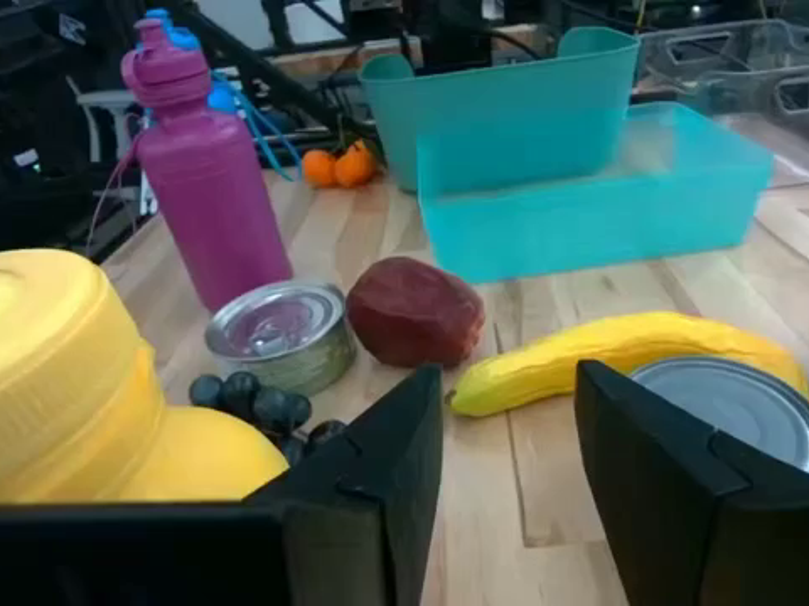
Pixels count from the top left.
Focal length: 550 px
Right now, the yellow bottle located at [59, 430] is 7.5cm from the gripper tips.
